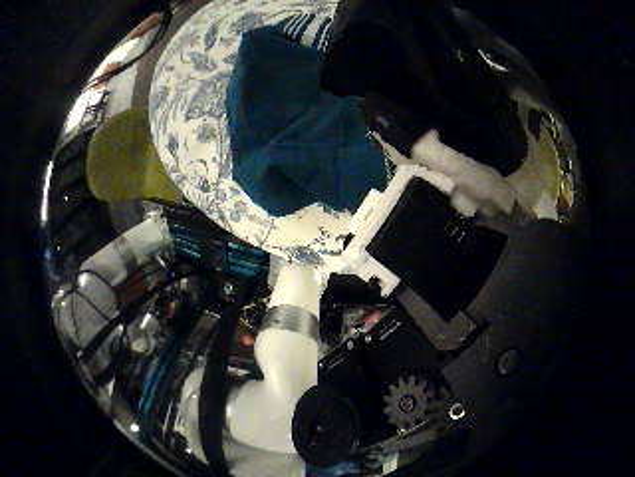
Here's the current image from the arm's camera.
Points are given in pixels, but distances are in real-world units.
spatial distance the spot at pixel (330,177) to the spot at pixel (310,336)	0.21 metres.
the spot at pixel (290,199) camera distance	0.17 metres.
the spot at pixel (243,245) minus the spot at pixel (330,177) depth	0.19 metres.
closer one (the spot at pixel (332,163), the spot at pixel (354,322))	The spot at pixel (332,163).
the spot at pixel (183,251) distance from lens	0.35 metres.
